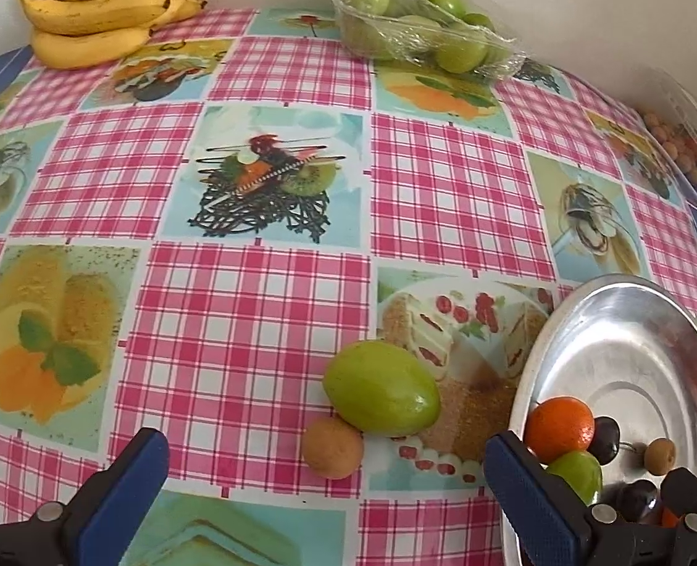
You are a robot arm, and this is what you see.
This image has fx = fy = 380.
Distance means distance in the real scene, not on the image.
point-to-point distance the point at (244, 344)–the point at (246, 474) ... 6.4 cm
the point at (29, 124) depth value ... 23.6 cm
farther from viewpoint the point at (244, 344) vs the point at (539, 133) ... The point at (539, 133)
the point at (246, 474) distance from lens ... 15.3 cm
